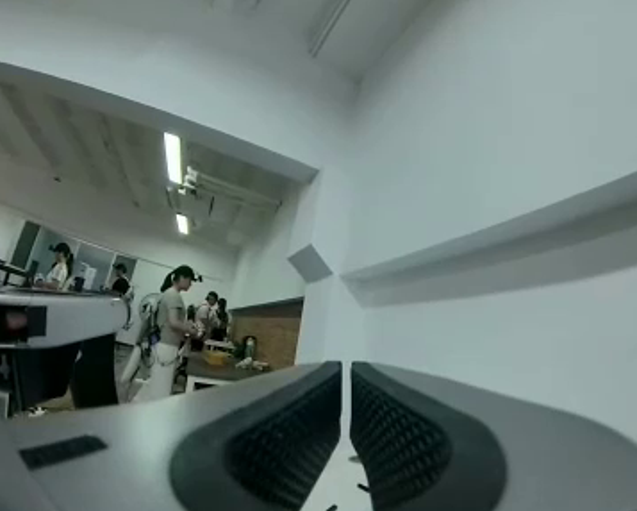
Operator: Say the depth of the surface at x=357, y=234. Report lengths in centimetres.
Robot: 137 cm
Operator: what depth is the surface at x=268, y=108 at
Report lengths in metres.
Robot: 1.61 m
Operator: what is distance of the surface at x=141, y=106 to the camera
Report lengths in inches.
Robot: 51 in
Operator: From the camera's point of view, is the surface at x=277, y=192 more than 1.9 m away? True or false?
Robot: true
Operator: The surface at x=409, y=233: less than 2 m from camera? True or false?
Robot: true
